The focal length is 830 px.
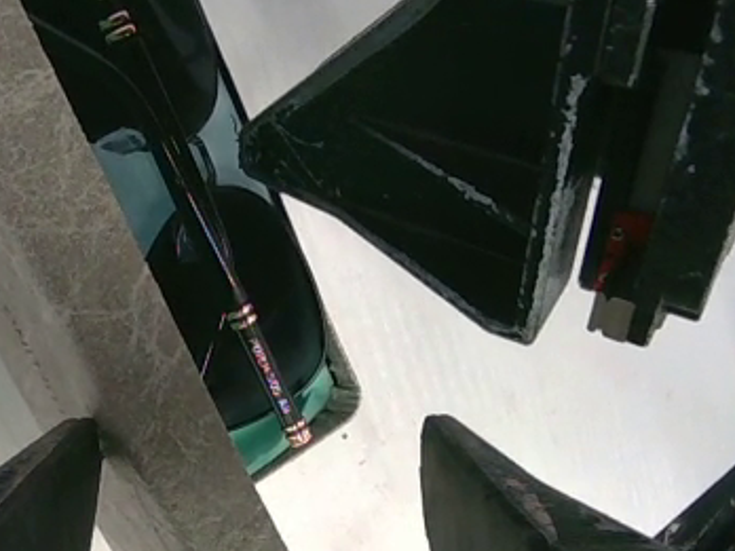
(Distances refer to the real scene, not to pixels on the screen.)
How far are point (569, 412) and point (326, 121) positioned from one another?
185 millimetres

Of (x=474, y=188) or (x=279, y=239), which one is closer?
(x=474, y=188)

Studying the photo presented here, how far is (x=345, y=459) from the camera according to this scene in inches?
9.89

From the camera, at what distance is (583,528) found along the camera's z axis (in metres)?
0.094

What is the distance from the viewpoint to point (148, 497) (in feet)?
0.439

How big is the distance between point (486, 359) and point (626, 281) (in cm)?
14.8

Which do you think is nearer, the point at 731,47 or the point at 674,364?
the point at 731,47

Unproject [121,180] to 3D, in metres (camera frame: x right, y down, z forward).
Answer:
(-0.055, -0.021, 0.180)

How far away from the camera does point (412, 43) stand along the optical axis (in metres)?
0.142

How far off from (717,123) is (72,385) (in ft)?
0.344

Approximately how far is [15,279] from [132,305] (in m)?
0.020

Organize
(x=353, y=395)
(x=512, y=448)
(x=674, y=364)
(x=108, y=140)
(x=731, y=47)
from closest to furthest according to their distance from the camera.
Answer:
(x=731, y=47), (x=108, y=140), (x=353, y=395), (x=512, y=448), (x=674, y=364)

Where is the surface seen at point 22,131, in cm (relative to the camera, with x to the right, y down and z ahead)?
(-5.0, -2.1, 11.6)

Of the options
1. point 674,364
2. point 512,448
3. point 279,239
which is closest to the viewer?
point 279,239

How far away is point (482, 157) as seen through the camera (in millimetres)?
145

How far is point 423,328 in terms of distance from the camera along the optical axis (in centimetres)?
26.6

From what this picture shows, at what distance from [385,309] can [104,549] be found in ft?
0.356

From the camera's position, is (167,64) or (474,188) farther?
(167,64)

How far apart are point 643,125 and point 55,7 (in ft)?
0.390

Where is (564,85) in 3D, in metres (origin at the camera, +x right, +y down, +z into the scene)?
(0.026, -0.026, 0.118)

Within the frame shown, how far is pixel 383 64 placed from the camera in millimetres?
148

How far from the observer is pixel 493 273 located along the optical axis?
0.497 feet

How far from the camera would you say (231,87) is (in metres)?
0.197
